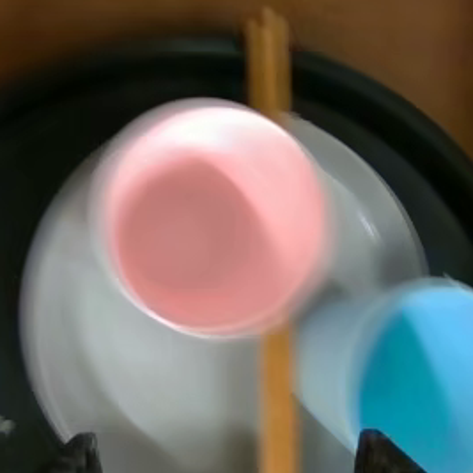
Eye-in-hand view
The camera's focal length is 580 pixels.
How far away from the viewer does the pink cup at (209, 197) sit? Close to 19.3 cm.
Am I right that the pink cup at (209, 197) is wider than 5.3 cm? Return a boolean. true
